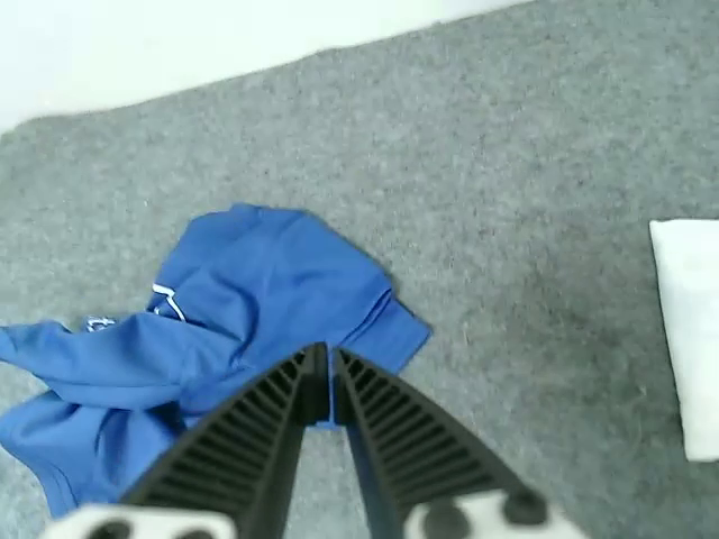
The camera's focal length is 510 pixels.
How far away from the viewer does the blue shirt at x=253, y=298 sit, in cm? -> roughly 37.8 cm
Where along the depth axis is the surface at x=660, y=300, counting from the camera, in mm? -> roughly 325 mm
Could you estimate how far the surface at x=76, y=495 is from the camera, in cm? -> roughly 35.4 cm
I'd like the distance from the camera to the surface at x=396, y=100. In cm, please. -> roughly 44.4 cm
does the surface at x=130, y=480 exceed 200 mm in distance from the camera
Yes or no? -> yes
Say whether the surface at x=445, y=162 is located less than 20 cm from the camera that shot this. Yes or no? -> no
